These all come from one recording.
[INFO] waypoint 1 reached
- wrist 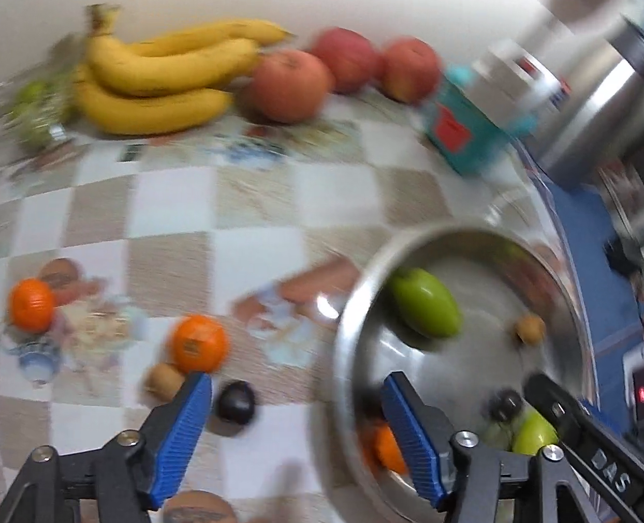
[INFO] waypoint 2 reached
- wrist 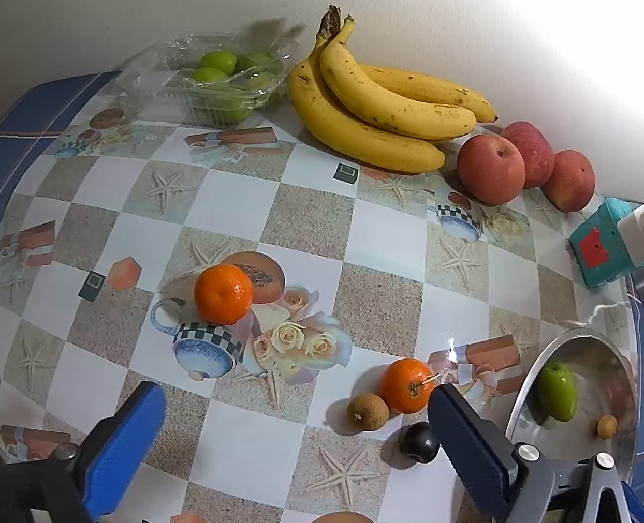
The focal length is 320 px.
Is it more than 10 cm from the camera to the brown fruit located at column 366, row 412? Yes
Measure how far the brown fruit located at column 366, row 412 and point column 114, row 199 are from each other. I'd say 27.7 cm.
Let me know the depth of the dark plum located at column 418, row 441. It's 17.5 cm away.
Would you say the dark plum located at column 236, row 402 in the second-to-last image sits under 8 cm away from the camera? No
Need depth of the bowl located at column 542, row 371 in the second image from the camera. About 20.8 cm.
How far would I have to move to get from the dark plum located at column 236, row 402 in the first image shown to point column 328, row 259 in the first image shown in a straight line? 11.7 cm
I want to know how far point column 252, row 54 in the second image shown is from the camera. 32.0 cm or so.
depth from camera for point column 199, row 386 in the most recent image Its depth is about 19.3 cm.
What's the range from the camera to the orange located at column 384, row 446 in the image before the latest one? It's roughly 16.6 cm from the lens.
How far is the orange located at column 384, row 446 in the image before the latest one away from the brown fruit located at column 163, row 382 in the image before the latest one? About 13.7 cm.
